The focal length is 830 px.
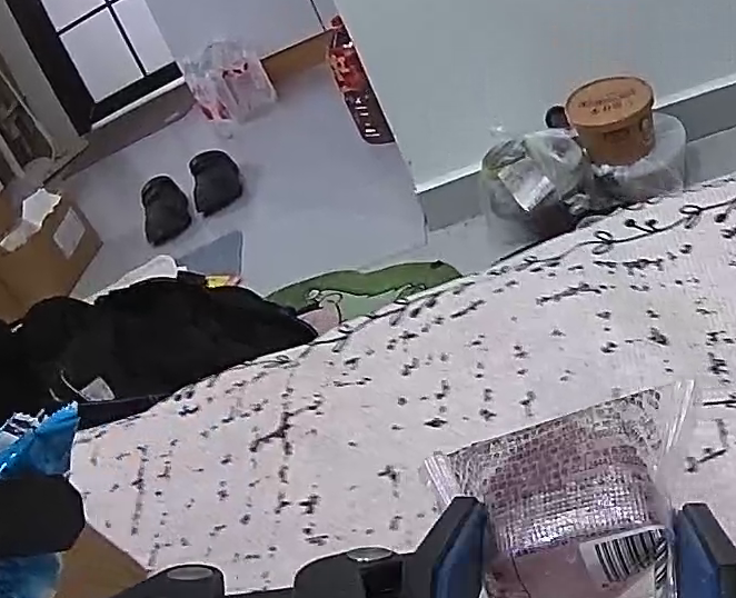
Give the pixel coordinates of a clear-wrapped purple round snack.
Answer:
(570, 520)

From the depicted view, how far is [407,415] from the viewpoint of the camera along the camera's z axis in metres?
0.36

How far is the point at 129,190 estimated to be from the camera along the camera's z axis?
2409 mm

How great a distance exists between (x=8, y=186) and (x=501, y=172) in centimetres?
239.4

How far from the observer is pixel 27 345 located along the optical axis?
1491 mm

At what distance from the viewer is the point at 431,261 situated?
1358 millimetres

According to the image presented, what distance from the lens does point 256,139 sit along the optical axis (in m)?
2.22

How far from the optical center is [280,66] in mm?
2525

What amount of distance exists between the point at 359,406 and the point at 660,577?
0.838 feet

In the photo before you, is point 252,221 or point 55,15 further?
point 55,15

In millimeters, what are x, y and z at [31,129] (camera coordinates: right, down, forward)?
(-1377, -658, 3082)

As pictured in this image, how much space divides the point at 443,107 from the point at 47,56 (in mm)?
2293

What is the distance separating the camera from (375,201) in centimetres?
161.5

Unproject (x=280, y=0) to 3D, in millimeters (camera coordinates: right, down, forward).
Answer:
(-299, -896, 2413)

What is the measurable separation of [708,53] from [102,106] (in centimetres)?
258.3

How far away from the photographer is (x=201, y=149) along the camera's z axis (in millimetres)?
2382

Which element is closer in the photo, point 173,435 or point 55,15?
point 173,435

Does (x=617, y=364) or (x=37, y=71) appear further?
(x=37, y=71)
